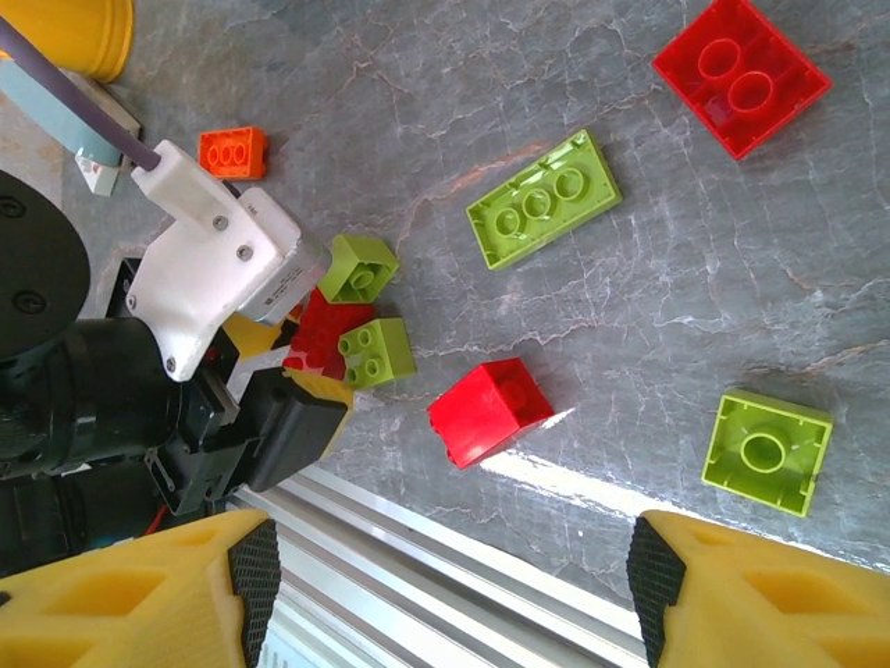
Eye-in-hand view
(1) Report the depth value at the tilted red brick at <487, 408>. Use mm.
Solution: About 227 mm.
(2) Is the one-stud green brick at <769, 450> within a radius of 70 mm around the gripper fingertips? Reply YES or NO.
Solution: NO.
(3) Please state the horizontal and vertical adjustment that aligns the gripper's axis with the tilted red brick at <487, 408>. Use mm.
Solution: Right 15 mm, then down 56 mm.
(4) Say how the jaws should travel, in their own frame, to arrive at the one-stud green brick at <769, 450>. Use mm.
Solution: Right 105 mm, then down 41 mm, then forward 74 mm.
